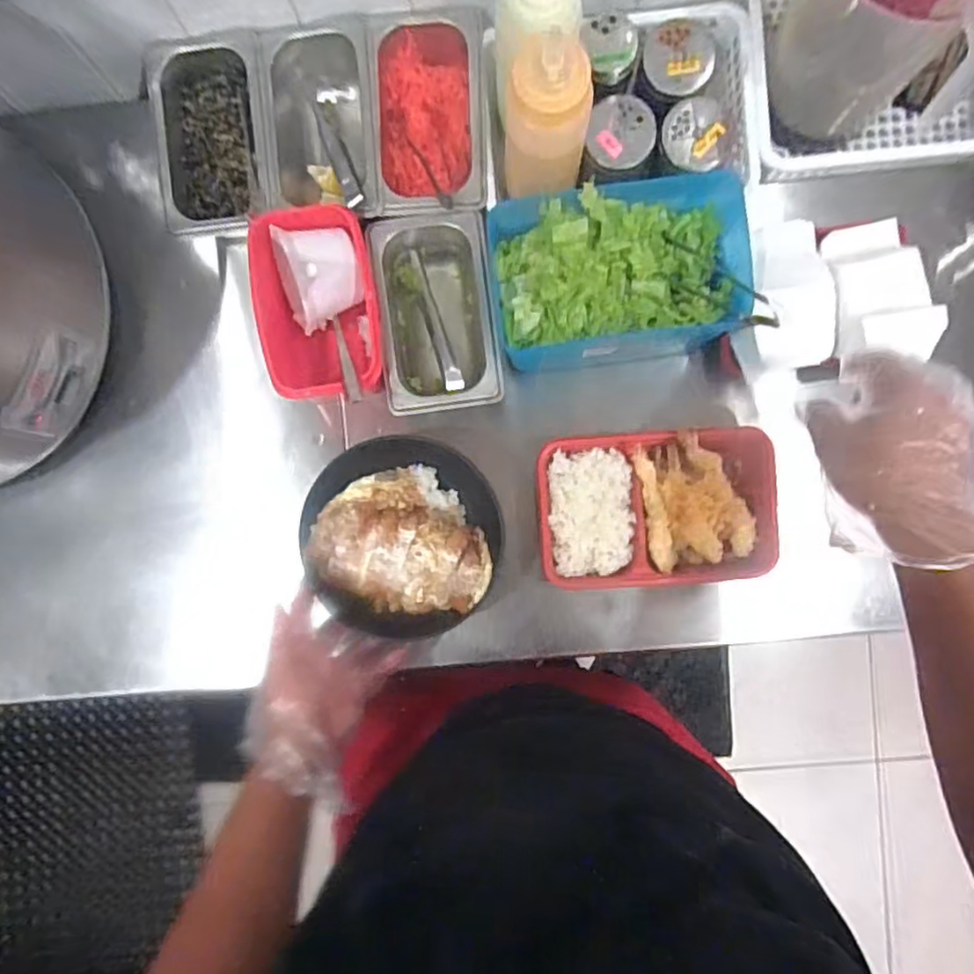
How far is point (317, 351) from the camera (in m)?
0.56
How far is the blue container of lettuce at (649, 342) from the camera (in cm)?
57.4
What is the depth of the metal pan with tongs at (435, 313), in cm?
60.9
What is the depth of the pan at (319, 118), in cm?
60.7
